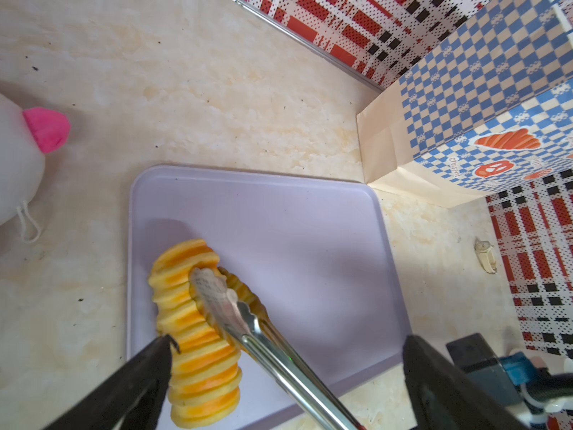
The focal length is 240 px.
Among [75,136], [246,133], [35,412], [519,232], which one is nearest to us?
[35,412]

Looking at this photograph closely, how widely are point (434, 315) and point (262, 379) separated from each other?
34.6 cm

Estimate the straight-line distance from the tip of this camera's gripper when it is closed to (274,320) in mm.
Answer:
210

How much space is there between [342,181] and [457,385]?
37.4 cm

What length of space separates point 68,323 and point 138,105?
22.2 centimetres

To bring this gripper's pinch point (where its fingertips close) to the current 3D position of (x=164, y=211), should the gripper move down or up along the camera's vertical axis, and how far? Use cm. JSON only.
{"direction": "up", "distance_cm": 5.3}

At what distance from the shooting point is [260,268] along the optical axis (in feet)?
0.99

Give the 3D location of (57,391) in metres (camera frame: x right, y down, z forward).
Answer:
(-0.181, 0.131, 0.194)

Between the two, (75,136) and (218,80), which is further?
(218,80)

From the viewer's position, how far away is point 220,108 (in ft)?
1.12

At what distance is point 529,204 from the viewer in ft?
2.19

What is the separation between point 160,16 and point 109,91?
0.15m

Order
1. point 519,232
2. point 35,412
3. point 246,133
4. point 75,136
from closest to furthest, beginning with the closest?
1. point 35,412
2. point 75,136
3. point 246,133
4. point 519,232

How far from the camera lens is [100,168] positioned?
0.25m

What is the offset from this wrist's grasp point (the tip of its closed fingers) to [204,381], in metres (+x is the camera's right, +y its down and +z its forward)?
(-0.065, 0.074, 0.099)

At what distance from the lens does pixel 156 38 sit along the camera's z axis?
0.32 meters

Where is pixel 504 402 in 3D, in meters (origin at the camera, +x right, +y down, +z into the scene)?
(0.205, 0.166, 0.228)

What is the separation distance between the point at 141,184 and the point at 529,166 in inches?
21.30

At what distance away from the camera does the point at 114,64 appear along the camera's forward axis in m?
0.29

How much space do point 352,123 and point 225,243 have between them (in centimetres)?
35.1

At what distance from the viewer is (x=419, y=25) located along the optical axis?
50.4 cm

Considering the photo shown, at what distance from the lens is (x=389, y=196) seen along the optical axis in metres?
0.48

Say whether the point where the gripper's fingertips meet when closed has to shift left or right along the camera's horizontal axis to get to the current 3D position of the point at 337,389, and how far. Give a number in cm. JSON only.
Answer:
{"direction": "right", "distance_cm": 6.4}

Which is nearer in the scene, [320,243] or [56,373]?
[56,373]

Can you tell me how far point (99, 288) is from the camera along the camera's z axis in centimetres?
22.3

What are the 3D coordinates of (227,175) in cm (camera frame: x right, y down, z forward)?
(-7.5, -4.8, 31.1)

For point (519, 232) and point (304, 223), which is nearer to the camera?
point (304, 223)
